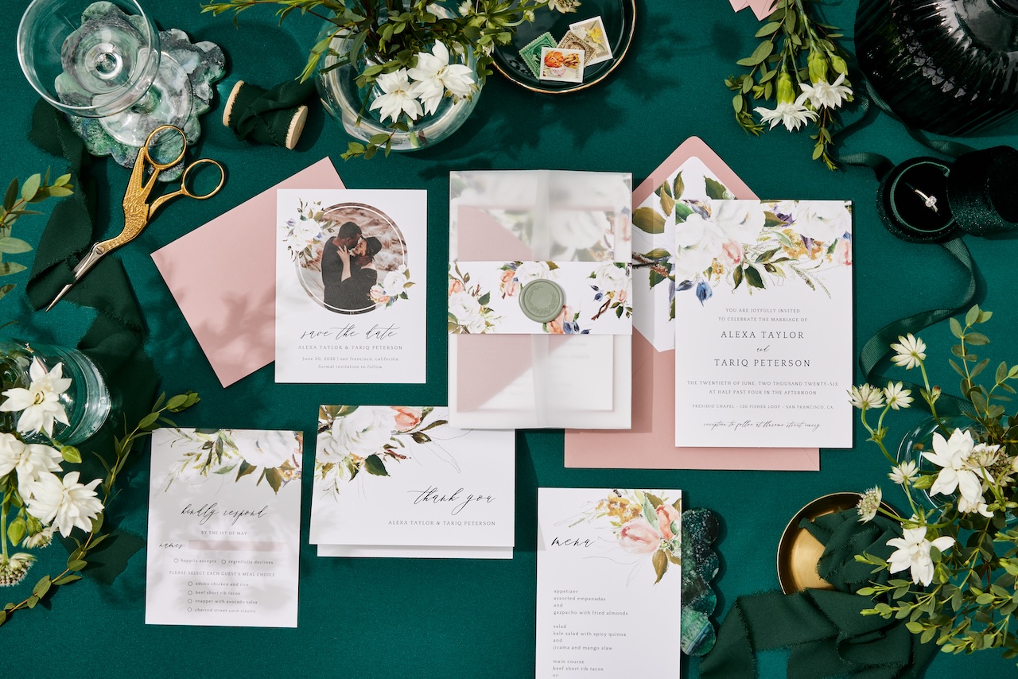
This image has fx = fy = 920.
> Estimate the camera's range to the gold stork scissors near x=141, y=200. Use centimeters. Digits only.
66
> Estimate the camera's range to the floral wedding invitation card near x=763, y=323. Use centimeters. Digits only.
67
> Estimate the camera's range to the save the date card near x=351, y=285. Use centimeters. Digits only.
67
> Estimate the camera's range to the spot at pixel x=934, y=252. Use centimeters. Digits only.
67
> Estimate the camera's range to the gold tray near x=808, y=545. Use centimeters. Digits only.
67
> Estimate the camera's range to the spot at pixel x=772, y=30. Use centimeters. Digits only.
65
